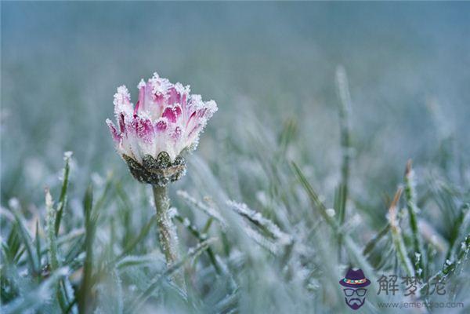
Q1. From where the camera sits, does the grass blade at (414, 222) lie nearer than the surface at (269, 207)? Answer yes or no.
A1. yes

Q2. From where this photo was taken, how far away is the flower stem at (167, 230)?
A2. ~12.6 cm

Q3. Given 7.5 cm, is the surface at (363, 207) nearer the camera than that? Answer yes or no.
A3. no

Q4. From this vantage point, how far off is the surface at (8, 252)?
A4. ~13.6 cm

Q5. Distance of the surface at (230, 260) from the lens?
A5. ~14.4 cm

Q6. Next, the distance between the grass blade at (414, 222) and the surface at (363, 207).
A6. ~3.8 cm

